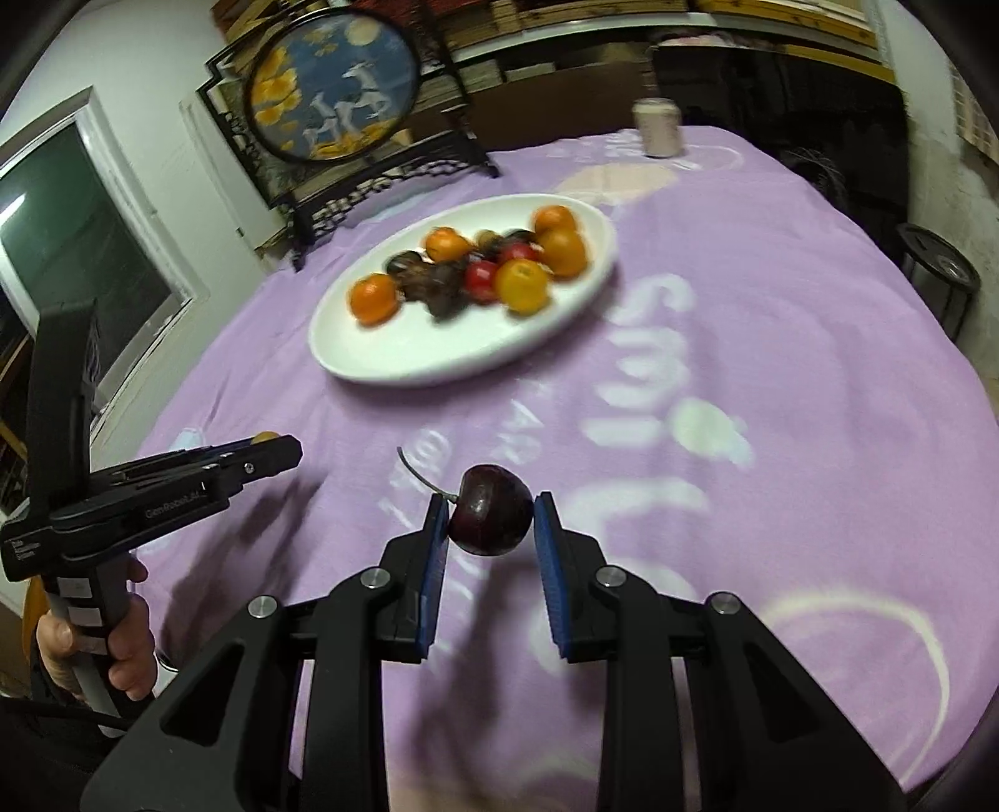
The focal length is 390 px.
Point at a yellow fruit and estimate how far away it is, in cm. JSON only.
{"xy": [267, 438], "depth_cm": 19.2}
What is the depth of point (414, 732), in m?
0.110
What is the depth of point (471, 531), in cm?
11.5
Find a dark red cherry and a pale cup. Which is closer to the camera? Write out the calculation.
Dark red cherry: pixel (491, 519), depth ≈ 11.5 cm
Pale cup: pixel (659, 128), depth ≈ 39.2 cm
Comparison: 11.5 < 39.2
Closer: dark red cherry
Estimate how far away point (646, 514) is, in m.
0.150
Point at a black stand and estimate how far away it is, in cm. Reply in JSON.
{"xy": [338, 94], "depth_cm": 43.2}
